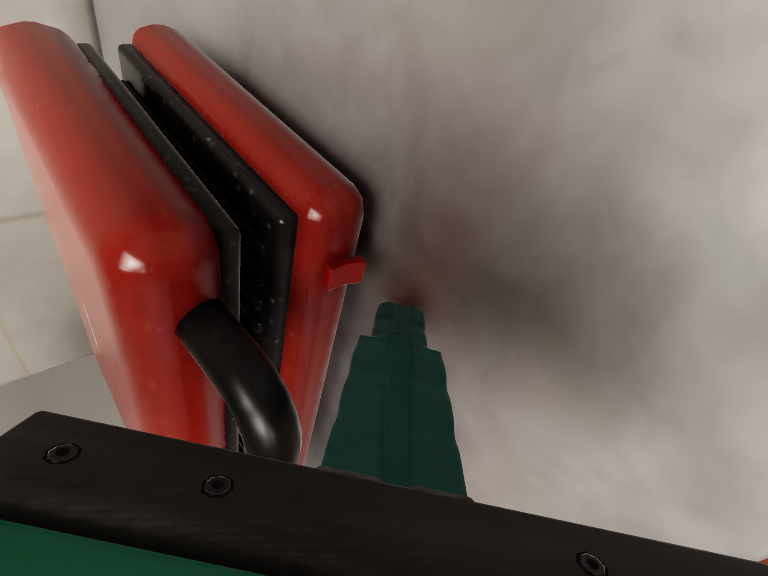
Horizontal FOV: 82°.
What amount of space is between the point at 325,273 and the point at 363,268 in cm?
1.9

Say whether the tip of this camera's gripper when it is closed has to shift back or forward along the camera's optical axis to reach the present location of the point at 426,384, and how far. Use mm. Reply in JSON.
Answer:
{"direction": "back", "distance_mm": 73}

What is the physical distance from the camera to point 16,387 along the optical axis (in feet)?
1.716

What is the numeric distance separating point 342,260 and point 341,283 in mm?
13

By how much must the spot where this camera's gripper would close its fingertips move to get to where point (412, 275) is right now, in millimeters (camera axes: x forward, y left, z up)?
(11, -8, 25)

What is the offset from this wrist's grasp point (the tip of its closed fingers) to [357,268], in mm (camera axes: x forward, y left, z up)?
(5, 19, 28)

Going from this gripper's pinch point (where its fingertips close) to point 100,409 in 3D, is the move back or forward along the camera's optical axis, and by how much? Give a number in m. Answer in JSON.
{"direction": "forward", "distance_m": 0.319}

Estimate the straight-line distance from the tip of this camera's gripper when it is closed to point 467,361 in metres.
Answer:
0.037

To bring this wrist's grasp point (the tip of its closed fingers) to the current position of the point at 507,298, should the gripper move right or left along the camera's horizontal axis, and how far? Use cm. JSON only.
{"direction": "right", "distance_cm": 4.4}

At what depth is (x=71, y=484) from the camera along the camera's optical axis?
0.062 metres

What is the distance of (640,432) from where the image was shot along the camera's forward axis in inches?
6.02

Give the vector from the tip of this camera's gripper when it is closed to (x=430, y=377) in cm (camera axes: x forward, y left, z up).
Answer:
(-6.8, -0.9, -0.9)

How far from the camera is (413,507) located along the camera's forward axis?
7.1cm

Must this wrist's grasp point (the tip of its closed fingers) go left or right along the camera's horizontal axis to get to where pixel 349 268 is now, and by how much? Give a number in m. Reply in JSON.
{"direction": "left", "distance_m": 0.023}

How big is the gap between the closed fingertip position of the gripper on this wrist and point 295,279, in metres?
0.055

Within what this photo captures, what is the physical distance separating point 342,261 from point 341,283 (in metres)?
0.012

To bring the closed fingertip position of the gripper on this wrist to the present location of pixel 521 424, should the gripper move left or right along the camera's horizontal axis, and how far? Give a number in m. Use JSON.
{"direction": "right", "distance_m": 0.055}

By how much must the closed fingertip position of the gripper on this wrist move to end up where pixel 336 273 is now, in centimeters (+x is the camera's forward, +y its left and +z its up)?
(-0.2, 2.8, 2.6)

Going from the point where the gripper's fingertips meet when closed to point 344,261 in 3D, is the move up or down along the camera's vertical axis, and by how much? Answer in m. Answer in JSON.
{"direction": "up", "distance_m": 0.032}

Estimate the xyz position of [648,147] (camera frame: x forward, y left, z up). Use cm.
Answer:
(12.4, -7.5, 4.0)
